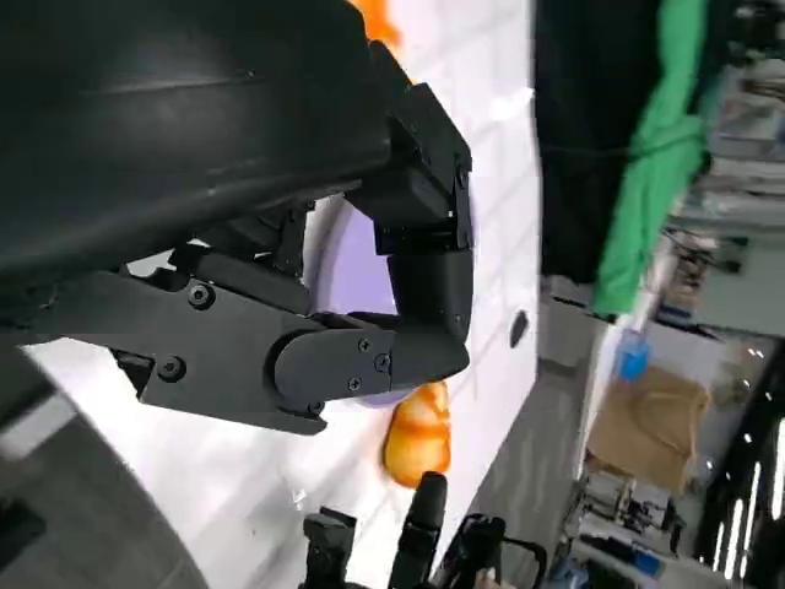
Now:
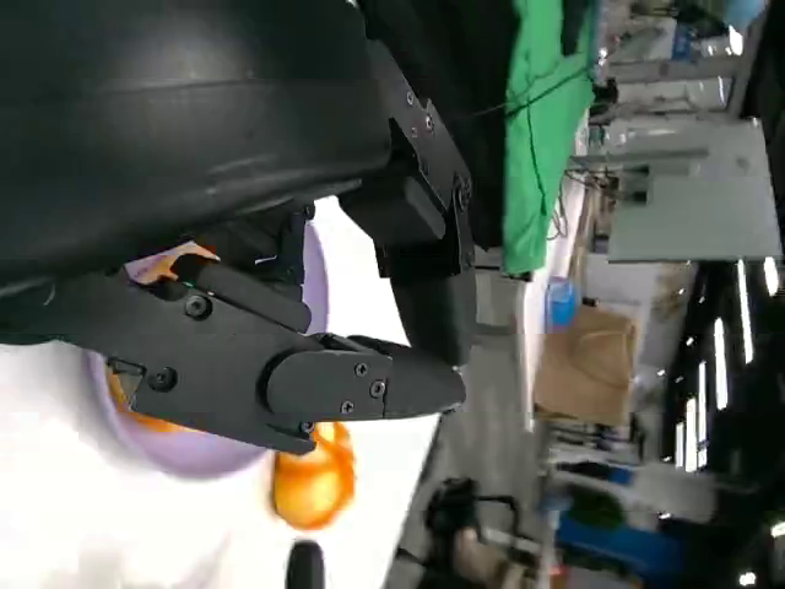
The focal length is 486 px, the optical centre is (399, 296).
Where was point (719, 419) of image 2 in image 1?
[767, 530]
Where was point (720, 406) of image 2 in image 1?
[774, 515]
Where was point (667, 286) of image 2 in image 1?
[732, 374]
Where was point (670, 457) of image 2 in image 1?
[705, 557]
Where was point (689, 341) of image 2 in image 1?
[747, 438]
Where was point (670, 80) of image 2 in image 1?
[768, 162]
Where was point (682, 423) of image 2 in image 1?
[725, 524]
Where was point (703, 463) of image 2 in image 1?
[742, 573]
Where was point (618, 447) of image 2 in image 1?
[649, 531]
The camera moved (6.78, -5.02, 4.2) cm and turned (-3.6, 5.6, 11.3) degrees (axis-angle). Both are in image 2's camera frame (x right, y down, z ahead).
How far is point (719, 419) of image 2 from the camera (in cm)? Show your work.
Same point in image 1: (767, 530)
Lens distortion: small
Corrected for the turn = (767, 530) rotated by (3.6, -5.6, -11.3) degrees = (722, 415)
Parallax in y = 415 - 419 = -4 px, too small to triangulate
Depth by eye ≈ 434.4 cm
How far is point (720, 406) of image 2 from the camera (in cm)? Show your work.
Same point in image 1: (774, 515)
Lens distortion: small
Corrected for the turn = (774, 515) rotated by (3.6, -5.6, -11.3) degrees = (726, 400)
Parallax in x = 726 - 720 = 6 px, too small to triangulate
Depth by eye ≈ 429.4 cm
